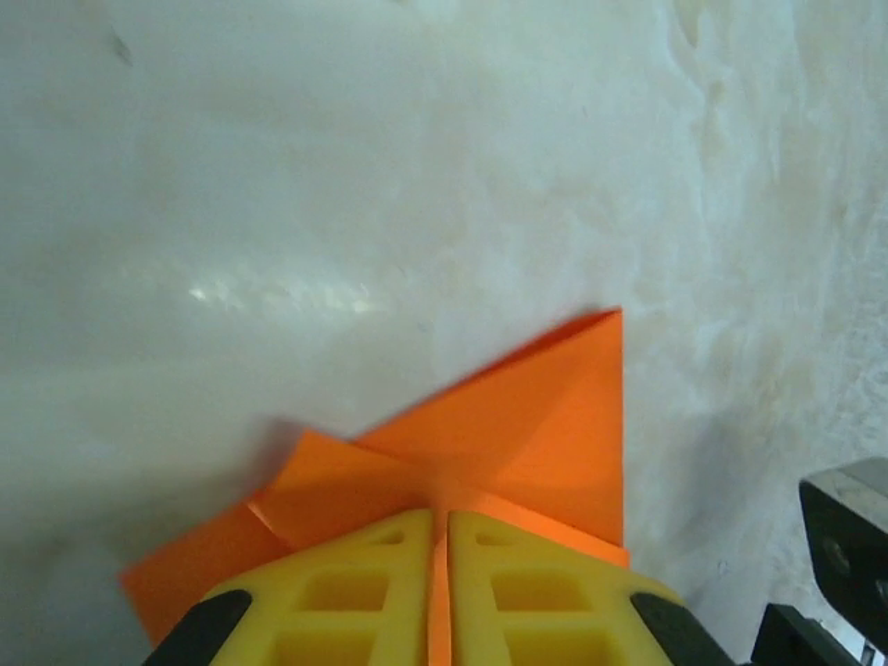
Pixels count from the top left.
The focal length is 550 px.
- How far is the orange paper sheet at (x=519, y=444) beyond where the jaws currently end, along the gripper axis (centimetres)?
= 1.5
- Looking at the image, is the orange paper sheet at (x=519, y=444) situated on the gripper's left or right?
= right
